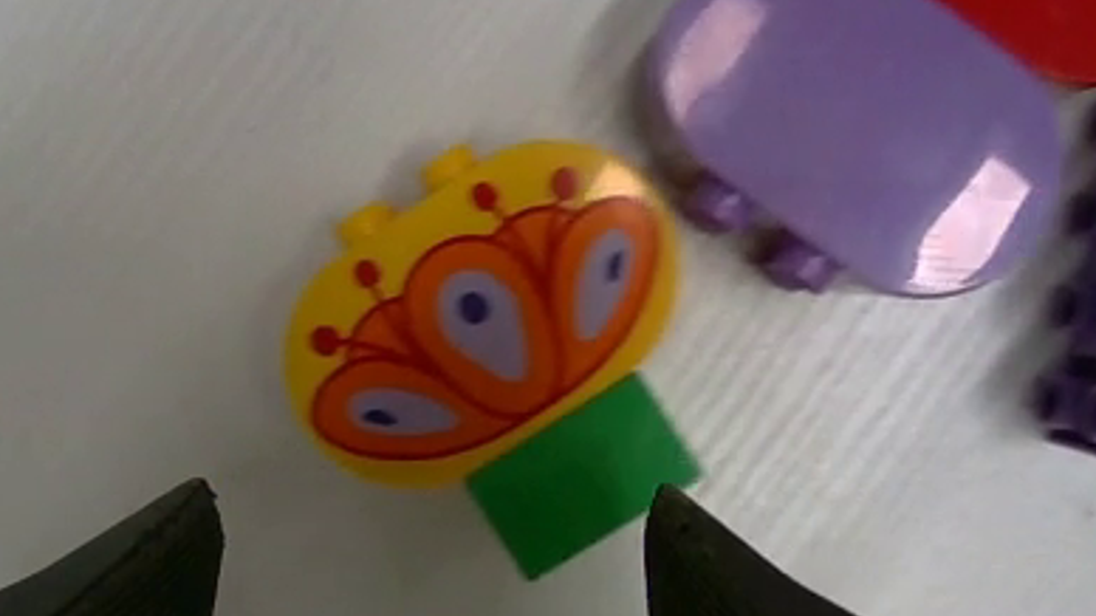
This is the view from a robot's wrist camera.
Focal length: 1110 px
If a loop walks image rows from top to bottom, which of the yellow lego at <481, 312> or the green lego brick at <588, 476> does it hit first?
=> the yellow lego
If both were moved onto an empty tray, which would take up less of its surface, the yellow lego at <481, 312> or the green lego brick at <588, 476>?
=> the green lego brick
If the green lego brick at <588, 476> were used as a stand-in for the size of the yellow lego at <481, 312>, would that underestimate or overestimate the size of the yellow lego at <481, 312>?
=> underestimate
